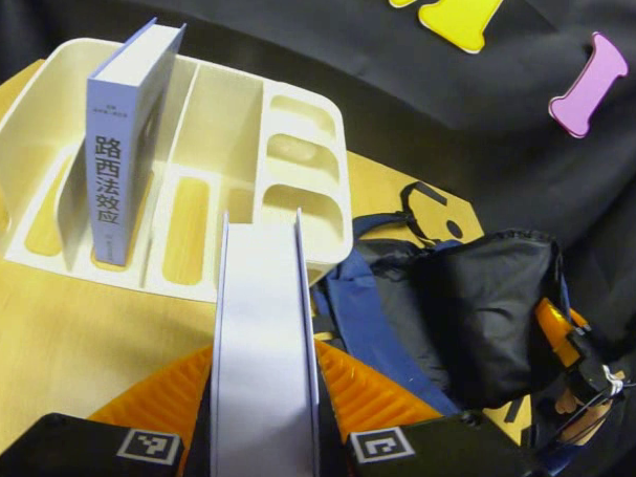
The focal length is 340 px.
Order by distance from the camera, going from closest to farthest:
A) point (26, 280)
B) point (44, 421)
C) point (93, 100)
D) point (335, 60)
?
point (44, 421), point (93, 100), point (26, 280), point (335, 60)

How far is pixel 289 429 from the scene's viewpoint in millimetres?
92

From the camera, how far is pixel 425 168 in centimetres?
72.9

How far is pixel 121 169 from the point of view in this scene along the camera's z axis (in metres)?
0.204

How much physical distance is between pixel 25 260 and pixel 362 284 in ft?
1.353

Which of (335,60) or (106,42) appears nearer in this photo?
(106,42)

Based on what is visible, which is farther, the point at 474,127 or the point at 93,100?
the point at 474,127

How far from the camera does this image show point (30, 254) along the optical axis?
0.260 metres

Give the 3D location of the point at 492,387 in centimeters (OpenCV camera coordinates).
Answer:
(25.3, 23.7, 37.2)

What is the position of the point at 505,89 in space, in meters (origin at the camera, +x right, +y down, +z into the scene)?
(0.385, -0.310, 0.512)

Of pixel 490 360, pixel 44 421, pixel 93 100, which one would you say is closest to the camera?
pixel 44 421

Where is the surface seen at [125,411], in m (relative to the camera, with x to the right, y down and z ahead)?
(-0.057, 0.065, 0.079)

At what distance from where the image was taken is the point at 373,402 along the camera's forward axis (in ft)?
0.319

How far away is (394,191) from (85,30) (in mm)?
733

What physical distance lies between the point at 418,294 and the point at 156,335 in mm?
376

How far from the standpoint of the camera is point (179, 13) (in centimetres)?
39.7

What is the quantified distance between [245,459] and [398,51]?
0.638 m

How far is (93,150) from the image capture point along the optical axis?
7.14 inches

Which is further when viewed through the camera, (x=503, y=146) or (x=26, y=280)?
(x=503, y=146)

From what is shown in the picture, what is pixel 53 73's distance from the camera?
224 mm

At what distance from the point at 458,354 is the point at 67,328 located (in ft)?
1.589

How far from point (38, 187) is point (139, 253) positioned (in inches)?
6.49

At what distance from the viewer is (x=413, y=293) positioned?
495mm
